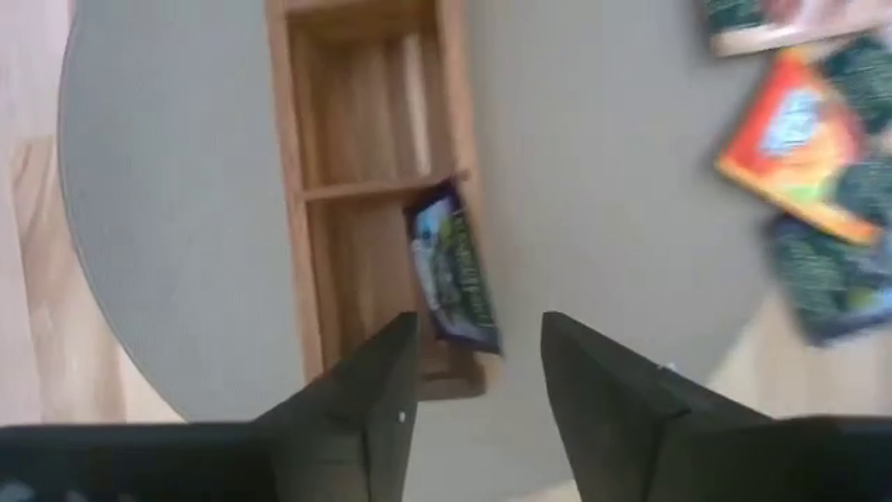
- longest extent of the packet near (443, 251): 0.063 meters
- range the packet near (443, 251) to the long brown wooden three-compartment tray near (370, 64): 0.109 meters
